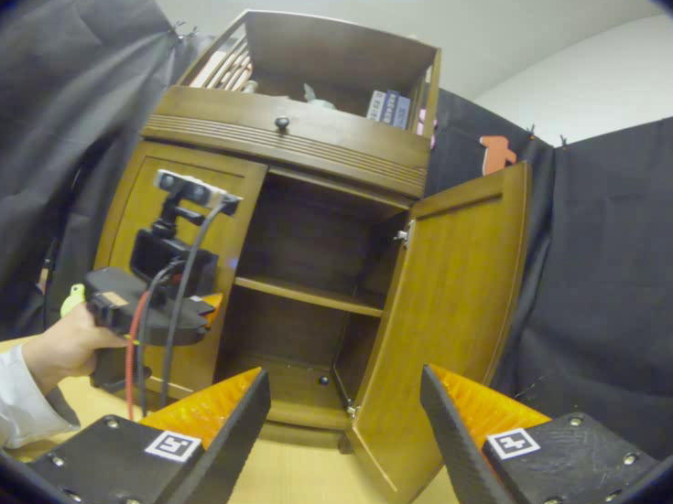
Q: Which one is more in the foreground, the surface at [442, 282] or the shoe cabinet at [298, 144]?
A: surface at [442, 282]
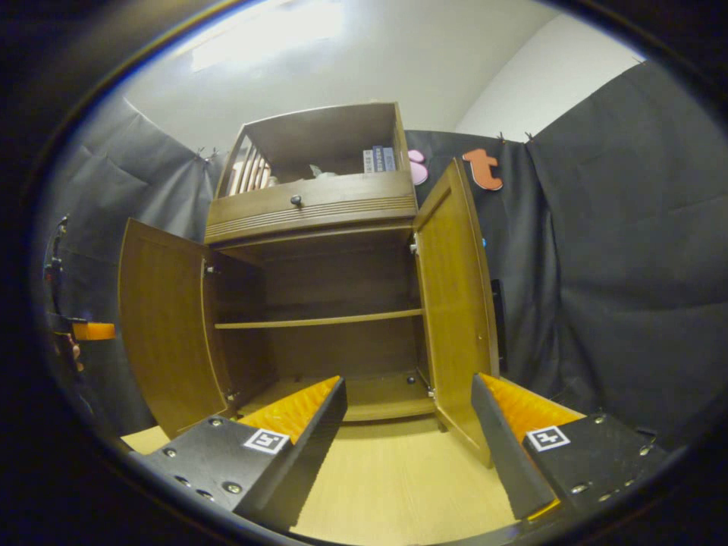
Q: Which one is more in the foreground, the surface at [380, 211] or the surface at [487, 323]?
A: surface at [487, 323]
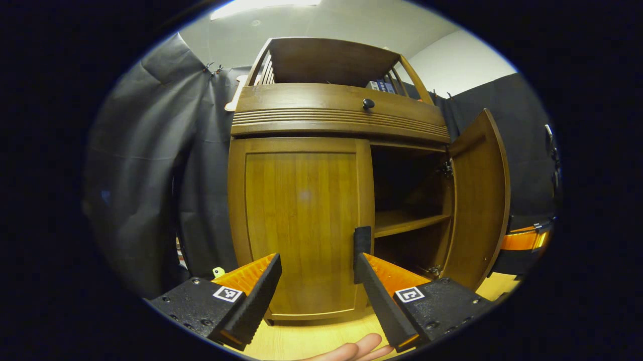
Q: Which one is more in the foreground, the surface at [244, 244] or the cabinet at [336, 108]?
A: surface at [244, 244]
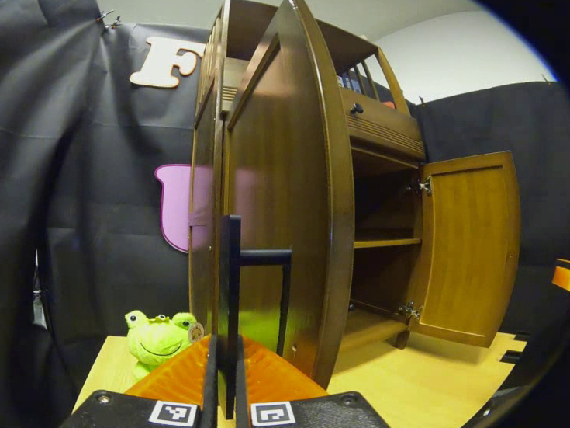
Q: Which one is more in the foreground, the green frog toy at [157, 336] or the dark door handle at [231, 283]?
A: dark door handle
